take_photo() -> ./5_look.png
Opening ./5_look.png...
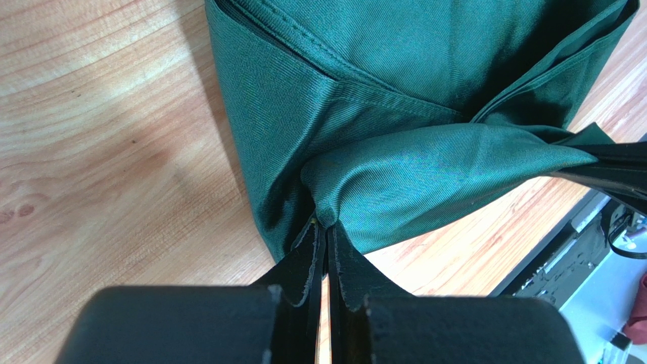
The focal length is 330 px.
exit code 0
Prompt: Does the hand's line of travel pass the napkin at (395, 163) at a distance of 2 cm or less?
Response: no

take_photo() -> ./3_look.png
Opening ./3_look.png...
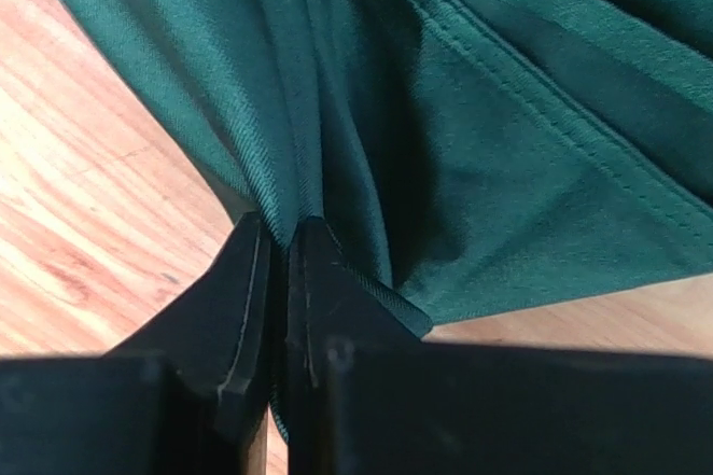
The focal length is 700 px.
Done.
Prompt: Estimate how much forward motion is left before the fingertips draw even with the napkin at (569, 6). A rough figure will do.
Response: 3 cm

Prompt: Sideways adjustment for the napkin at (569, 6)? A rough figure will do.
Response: 6 cm to the right

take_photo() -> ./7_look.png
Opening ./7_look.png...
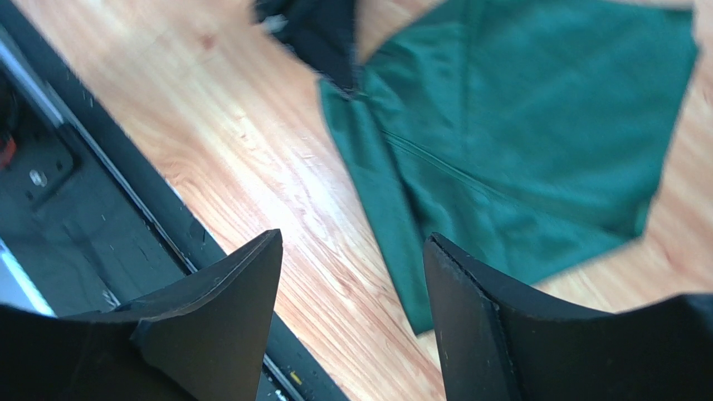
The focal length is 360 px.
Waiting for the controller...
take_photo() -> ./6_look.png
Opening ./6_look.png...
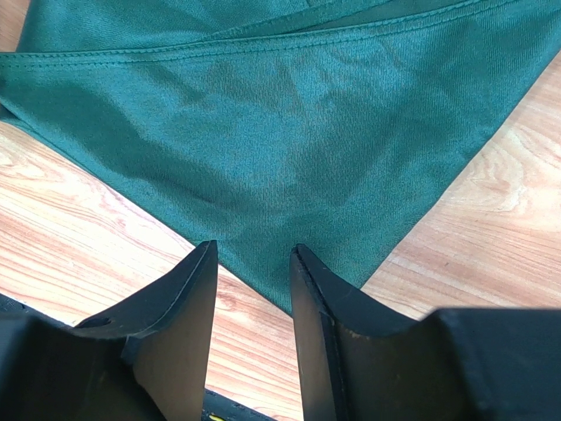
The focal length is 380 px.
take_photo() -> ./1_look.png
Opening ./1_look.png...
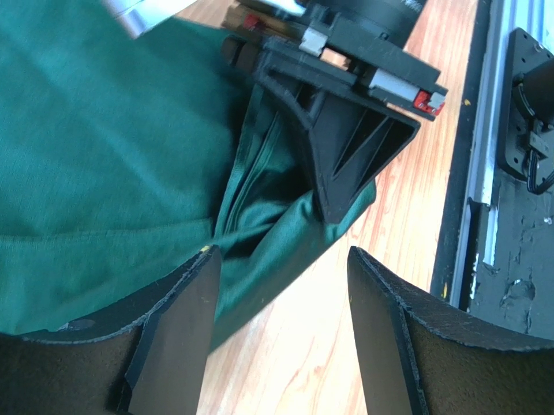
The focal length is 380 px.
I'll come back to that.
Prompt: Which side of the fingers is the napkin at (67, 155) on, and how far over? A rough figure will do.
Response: 12 cm to the left

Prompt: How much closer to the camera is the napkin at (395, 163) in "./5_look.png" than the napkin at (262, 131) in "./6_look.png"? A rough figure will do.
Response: 5 cm

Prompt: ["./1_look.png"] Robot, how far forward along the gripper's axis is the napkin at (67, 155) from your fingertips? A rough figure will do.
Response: 7 cm

